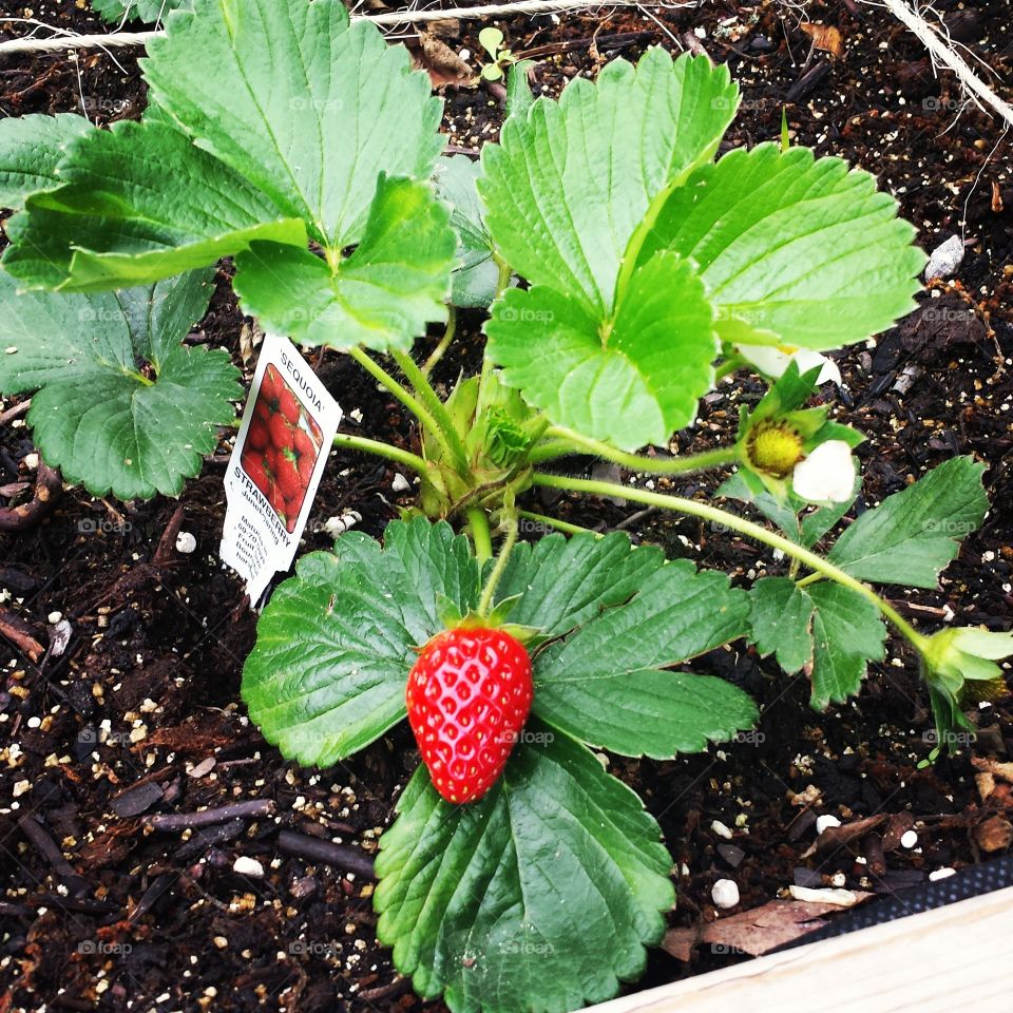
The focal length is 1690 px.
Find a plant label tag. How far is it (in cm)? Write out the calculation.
Position in the image: (275, 463)
Edge pixels: (250, 603), (294, 347)
Size in the image = √((294 − 250)² + (603 − 347)²) = 260 px
True size ≈ 6.3 cm
Depth = focal length × true size ÷ size in the image = 1690 × 6.3 ÷ 260 = 41.0 cm
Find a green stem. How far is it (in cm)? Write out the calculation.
Position in the image: (741, 529)
Edge pixels: (535, 472), (924, 639)
Size in the image = √((924 − 535)² + (639 − 472)²) = 423 px
True size ≈ 9.8 cm
Depth = focal length × true size ÷ size in the image = 1690 × 9.8 ÷ 423 = 39.2 cm
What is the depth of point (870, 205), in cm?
37.6
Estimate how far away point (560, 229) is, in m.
0.385
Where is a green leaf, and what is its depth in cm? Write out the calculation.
Position in the image: (791, 248)
Edge pixels: (494, 232), (915, 289)
Size in the image = √((915 − 494)² + (289 − 232)²) = 425 px
True size ≈ 9.5 cm
Depth = focal length × true size ÷ size in the image = 1690 × 9.5 ÷ 425 = 37.8 cm
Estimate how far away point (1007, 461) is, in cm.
47.6
